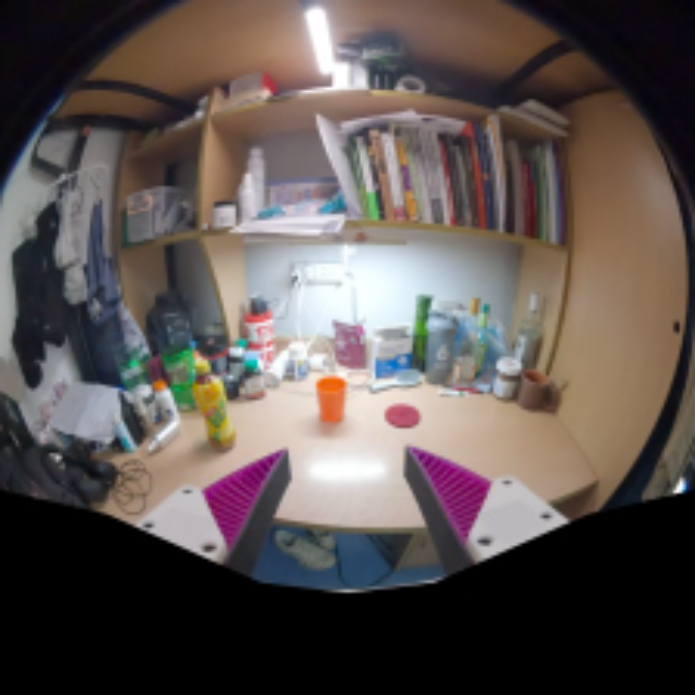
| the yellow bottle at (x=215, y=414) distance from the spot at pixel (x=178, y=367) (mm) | 212 |
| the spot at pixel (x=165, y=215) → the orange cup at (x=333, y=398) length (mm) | 725 |
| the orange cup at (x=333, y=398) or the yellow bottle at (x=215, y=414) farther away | orange cup |
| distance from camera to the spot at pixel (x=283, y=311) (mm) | 1032 |
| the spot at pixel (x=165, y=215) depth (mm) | 598 |
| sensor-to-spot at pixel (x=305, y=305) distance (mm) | 1035 |
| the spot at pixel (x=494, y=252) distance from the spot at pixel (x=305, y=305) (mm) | 770 |
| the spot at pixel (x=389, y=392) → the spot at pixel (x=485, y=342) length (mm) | 335 |
